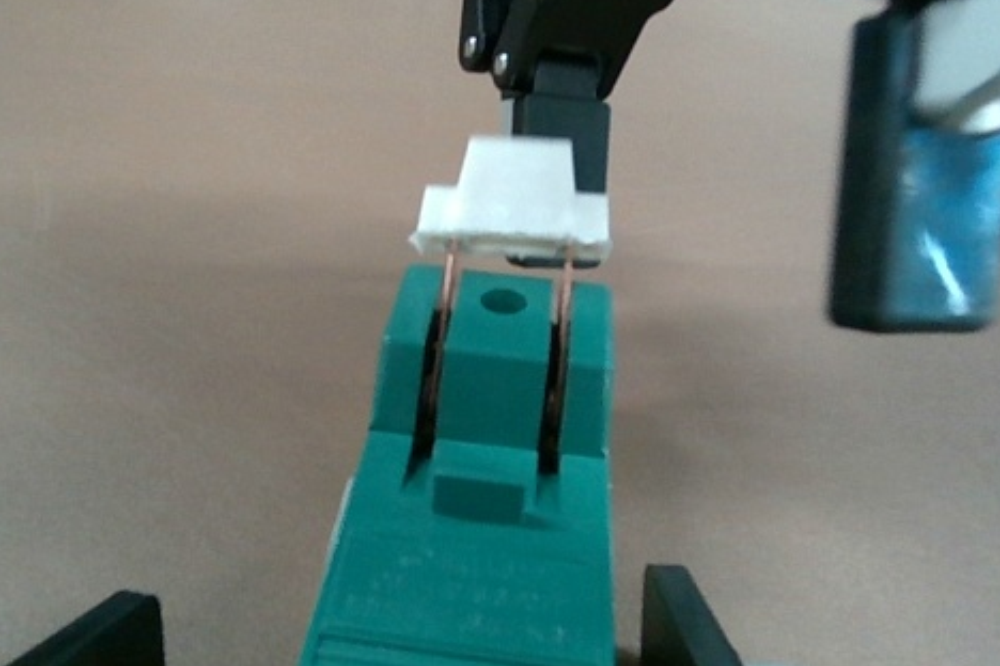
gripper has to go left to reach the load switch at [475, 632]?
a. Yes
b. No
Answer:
b
